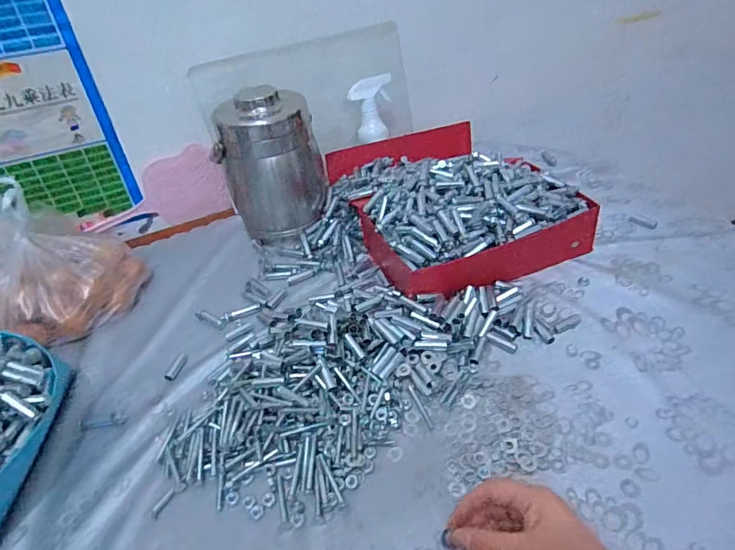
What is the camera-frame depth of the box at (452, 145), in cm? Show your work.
Opposite edges: (369, 255), (595, 201)
Actual size across the line of sight: about 34.7 cm
Apparent size = sqrt((595 - 369)^2 + (255 - 201)^2) = 232 px
Focal length: about 480 px
Distance from the camera = focal length * actual size / apparent size = 480 * 34.7 / 232 = 71.8 cm
